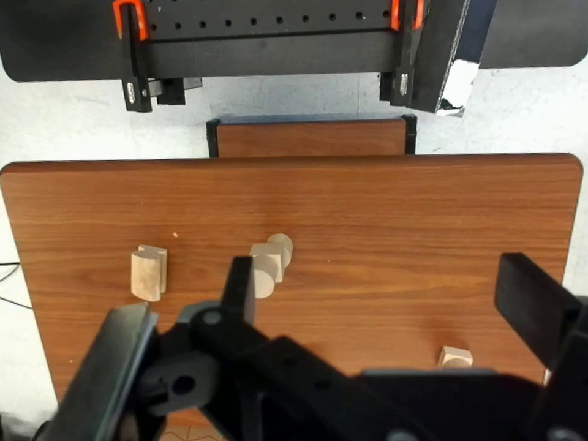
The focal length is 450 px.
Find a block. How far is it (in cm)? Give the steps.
Pixel: (456, 359)
Edge pixels: (439, 357), (472, 357)
Span in pixels = 472 - 439 = 33 px
Physical span ≈ 3.5 cm
Depth = focal length · physical span / span in pixels = 450 · 3.5 / 33 = 47.7 cm
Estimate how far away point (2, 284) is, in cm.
137.8
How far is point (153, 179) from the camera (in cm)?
45.9
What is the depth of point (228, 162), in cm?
45.3
